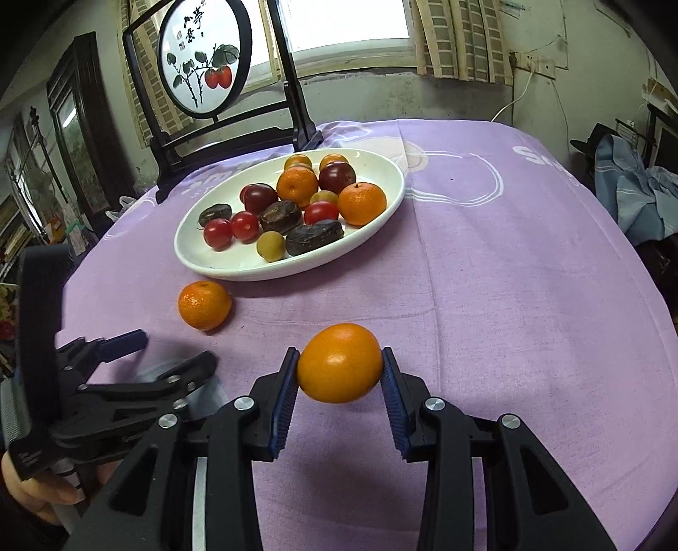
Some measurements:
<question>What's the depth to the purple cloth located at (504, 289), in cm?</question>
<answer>Maybe 16.6 centimetres.</answer>
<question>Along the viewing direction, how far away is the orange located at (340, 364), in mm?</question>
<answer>Looks like 100 millimetres.</answer>
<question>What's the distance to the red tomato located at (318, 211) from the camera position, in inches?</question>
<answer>About 8.7 inches from the camera.</answer>
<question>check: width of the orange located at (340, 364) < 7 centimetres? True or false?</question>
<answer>true</answer>
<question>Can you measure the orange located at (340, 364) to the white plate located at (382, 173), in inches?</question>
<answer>That's roughly 9.5 inches.</answer>
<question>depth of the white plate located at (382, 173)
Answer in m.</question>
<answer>That's 0.274 metres.</answer>
